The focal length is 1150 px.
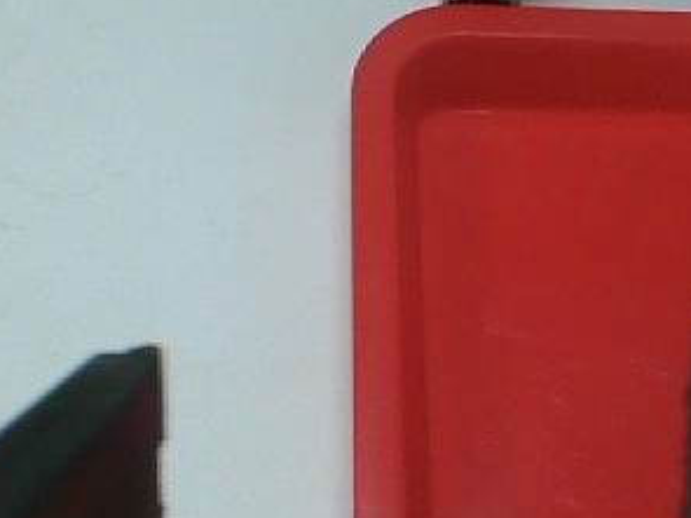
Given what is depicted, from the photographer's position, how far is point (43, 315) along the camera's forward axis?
0.36m

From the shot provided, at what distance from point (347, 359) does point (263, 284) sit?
0.04 metres

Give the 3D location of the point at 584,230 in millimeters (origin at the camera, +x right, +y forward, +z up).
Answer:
(79, 377, 9)

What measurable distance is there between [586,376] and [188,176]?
14.3 centimetres

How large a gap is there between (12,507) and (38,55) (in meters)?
0.33

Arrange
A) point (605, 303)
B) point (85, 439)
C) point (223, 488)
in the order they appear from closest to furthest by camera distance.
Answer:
point (85, 439) → point (223, 488) → point (605, 303)

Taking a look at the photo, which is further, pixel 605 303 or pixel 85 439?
pixel 605 303

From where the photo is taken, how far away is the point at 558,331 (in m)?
0.36

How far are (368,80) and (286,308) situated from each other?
0.08 metres

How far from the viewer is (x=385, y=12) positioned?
1.353 feet

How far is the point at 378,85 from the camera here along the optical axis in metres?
0.36

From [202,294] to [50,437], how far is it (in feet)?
0.88

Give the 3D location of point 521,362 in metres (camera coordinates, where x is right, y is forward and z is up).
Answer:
(0.054, 0.357, -0.032)

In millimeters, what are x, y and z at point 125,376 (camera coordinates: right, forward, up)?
(-20, 109, -11)

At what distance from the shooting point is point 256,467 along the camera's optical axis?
13.50 inches

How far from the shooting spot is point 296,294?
365 mm

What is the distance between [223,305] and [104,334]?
0.119ft

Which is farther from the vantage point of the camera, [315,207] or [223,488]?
[315,207]

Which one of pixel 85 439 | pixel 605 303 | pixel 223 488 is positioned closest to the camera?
pixel 85 439

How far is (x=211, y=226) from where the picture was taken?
0.37 metres

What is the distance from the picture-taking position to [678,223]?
379mm

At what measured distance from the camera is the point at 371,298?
1.096 feet
